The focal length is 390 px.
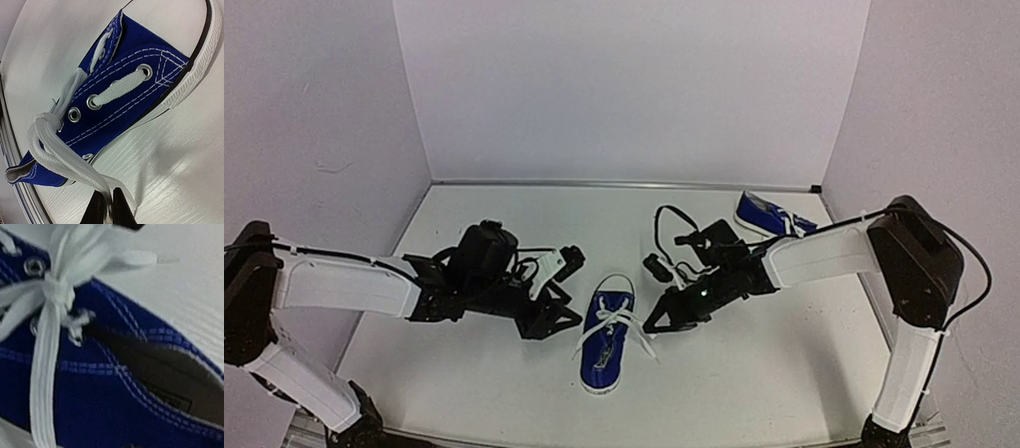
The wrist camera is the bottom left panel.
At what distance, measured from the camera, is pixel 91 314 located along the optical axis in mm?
168

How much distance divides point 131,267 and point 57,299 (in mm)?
94

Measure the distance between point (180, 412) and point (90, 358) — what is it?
0.047 meters

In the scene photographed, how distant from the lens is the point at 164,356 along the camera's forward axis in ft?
0.543

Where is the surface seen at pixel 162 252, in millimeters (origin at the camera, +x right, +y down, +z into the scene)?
(34, -55, 252)

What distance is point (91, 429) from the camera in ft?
0.571

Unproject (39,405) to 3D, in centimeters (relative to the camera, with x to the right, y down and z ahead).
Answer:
(-3.1, 3.1, 16.9)

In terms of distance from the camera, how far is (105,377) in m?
0.175

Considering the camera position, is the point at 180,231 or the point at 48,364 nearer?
the point at 48,364

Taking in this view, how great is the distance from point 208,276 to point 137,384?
0.114m

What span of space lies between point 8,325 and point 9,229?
0.093 metres

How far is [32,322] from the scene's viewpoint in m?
0.171

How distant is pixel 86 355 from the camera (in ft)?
0.573

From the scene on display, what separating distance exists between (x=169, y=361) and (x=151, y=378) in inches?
0.46

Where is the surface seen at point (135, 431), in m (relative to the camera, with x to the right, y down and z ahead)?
(0.012, 0.043, 0.173)

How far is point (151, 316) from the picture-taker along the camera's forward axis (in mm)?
167

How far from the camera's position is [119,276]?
0.240 metres

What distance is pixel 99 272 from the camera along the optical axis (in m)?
0.237

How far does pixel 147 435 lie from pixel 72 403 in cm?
3.7
